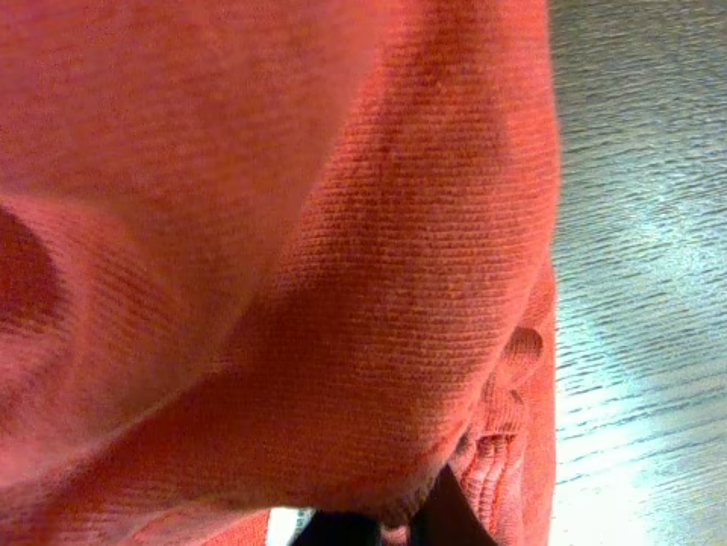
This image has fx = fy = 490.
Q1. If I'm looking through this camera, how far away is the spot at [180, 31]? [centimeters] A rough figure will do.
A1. 8 cm

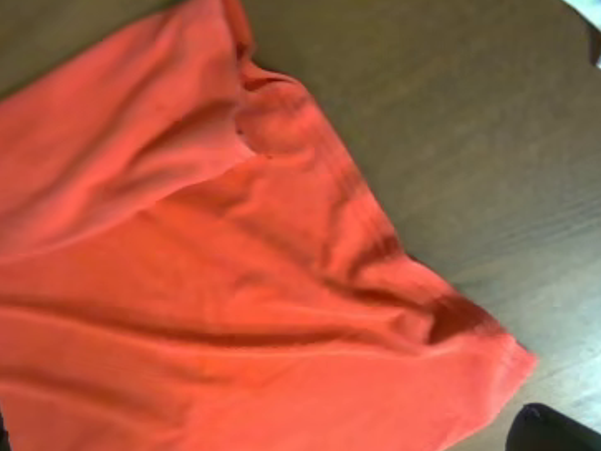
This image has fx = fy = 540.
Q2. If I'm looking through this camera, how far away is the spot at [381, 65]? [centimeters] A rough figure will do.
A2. 35 cm

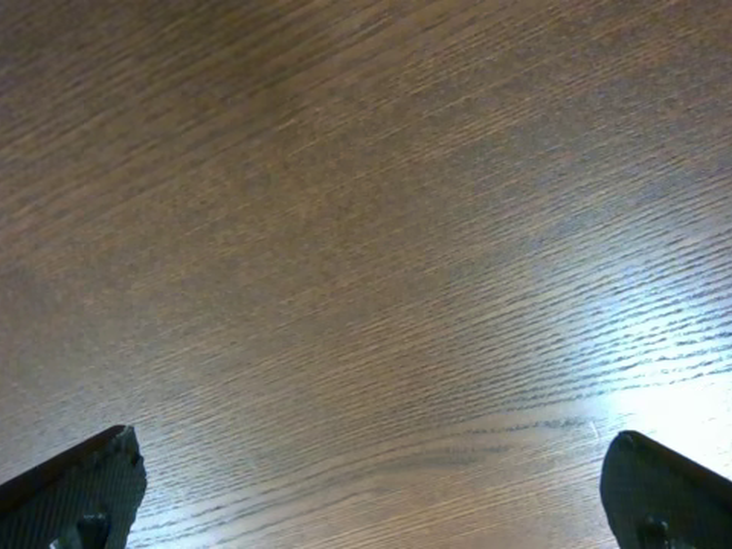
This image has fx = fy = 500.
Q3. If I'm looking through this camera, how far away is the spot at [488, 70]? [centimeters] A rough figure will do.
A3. 18 cm

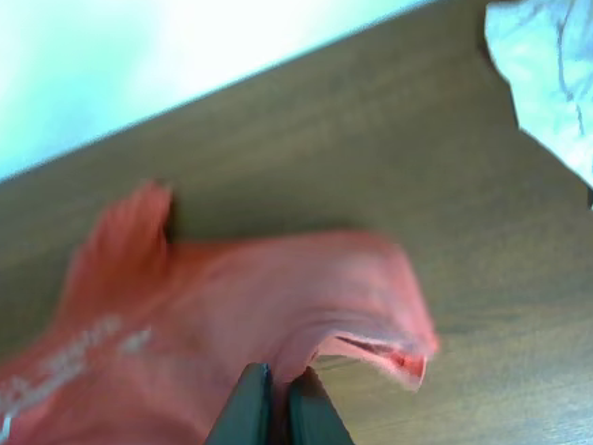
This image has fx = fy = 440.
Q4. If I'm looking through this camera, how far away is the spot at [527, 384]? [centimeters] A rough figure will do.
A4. 46 cm

